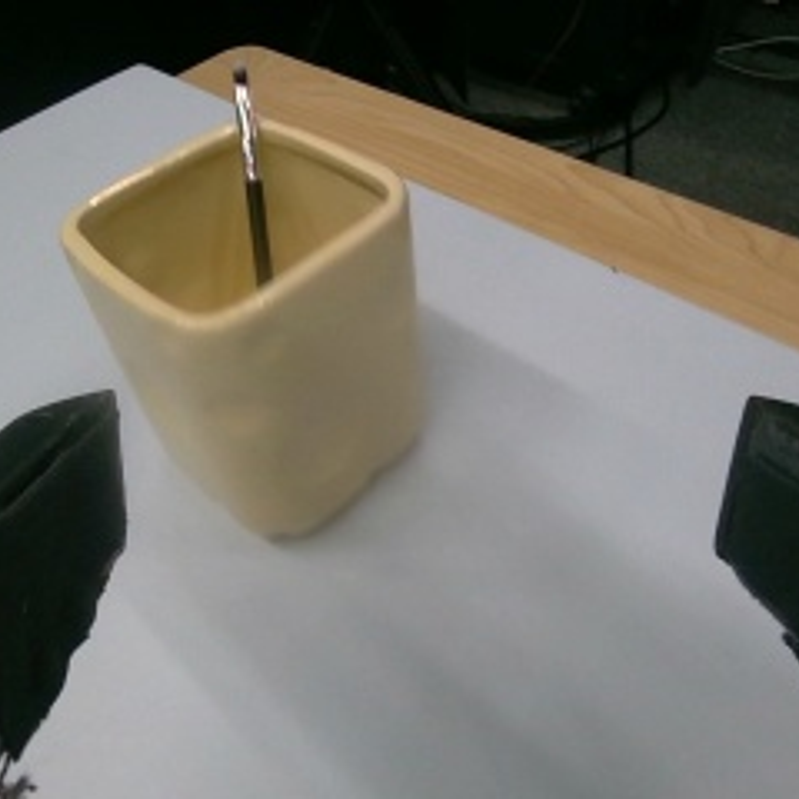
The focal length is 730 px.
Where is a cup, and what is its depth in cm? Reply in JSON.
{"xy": [274, 374], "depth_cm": 19.5}
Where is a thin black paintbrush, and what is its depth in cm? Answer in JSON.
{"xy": [264, 244], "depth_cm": 24.7}
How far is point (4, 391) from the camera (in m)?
0.329
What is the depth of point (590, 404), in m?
0.285
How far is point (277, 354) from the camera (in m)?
0.191
